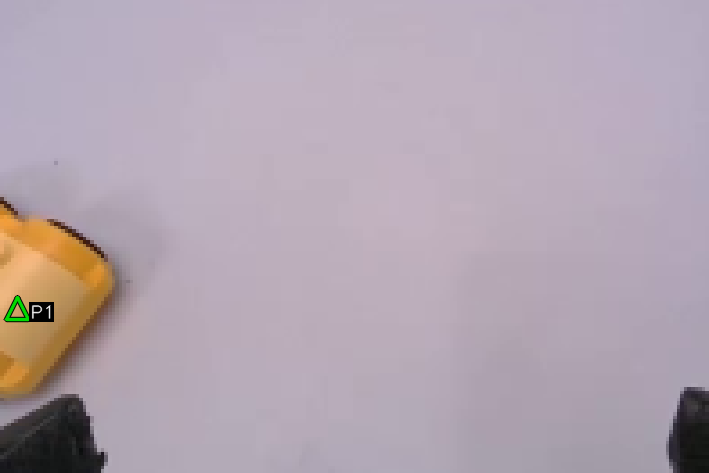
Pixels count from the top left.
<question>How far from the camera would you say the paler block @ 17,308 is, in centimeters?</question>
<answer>18.9</answer>
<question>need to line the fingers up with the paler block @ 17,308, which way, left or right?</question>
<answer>left</answer>
